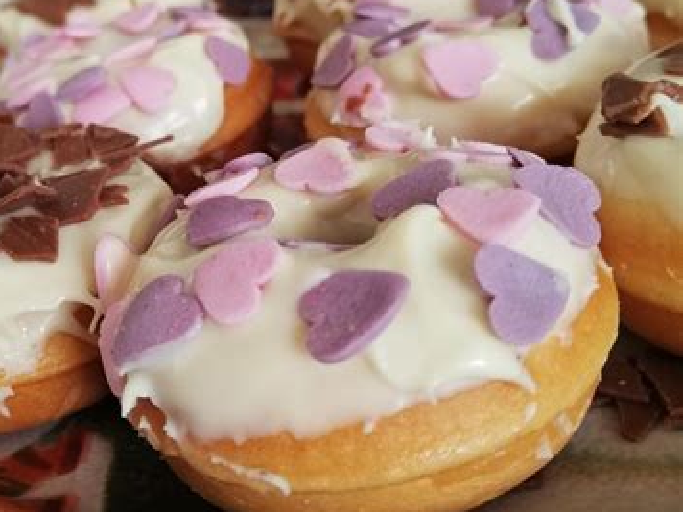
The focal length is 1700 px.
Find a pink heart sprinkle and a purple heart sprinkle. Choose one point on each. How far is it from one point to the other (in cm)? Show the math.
Pink heart sprinkle: pixel (490, 211), depth ~ 25.3 cm
Purple heart sprinkle: pixel (350, 311), depth ~ 24.4 cm
Offset in the image plane ~ 2.6 cm
Depth offset = 25.3 - 24.4 = 0.9 cm
Total distance = sqrt(offset in the image plane**2 + depth offset**2) = sqrt(2.6**2 + 0.9**2) = 2.8 cm
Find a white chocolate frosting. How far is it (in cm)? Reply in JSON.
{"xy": [275, 332], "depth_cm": 24.6}
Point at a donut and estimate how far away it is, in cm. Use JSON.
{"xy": [365, 334], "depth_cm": 24.0}
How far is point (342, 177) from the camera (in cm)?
27.8
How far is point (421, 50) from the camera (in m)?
0.332
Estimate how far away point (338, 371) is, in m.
0.242
